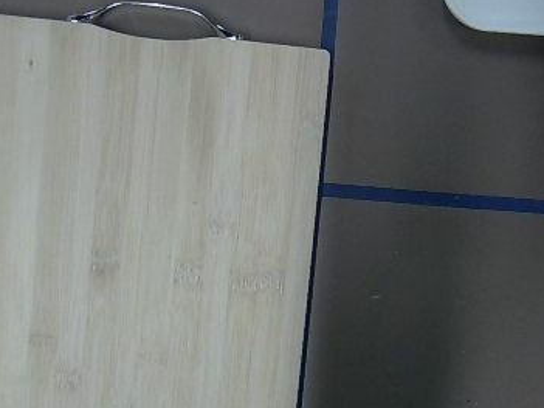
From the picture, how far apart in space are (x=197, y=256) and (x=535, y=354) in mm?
254

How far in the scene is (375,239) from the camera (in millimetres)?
508

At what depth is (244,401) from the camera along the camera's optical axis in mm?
505

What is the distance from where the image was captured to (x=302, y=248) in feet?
1.63

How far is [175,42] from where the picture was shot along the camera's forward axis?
0.49m

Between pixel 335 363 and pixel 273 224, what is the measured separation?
4.44 inches

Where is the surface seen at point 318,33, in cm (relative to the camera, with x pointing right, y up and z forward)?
(3.2, 11.7, 50.1)

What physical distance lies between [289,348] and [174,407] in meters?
0.09

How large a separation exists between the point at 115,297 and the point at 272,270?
4.30 inches

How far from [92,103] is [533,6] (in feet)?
1.01

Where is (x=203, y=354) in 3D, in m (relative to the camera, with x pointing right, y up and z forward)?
(-0.048, -0.105, 0.503)

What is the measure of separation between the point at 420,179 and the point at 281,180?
9.9 centimetres

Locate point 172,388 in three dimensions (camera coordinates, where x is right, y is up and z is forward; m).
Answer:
(-0.070, -0.130, 0.505)

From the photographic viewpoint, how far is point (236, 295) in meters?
0.50

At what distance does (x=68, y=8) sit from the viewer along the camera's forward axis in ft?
1.65

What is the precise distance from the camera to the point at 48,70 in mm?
495

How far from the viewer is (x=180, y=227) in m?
0.50

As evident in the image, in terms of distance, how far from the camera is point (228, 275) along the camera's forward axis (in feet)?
1.64
